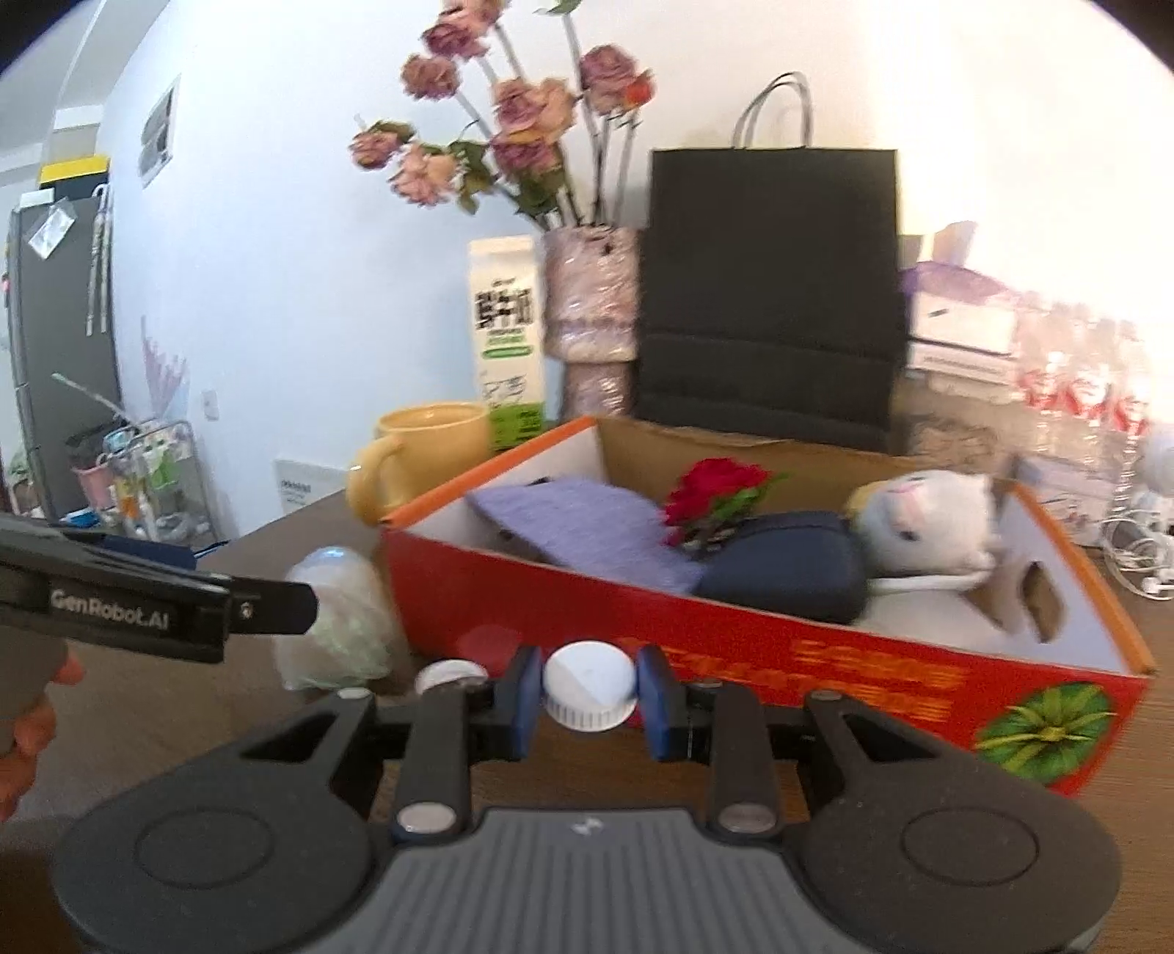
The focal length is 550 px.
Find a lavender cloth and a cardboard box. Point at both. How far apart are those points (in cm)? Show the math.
Lavender cloth: at (593, 528), depth ≈ 28.1 cm
Cardboard box: at (1029, 614), depth ≈ 22.9 cm
Gap in the image plane ≈ 24.8 cm
Depth gap = 28.1 - 22.9 = 5.2 cm
Straight-line distance = sqrt(gap in the image plane^2 + depth gap^2) = sqrt(24.8^2 + 5.2^2) = 25.3 cm
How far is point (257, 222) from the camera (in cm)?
93.4
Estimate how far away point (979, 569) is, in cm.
21.4
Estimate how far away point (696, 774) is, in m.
0.194
